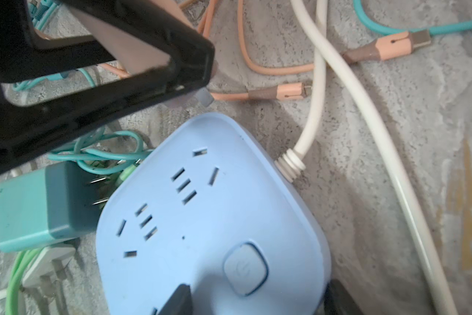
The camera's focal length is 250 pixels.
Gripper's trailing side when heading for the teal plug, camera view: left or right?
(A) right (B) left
A
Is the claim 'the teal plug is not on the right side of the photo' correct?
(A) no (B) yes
B
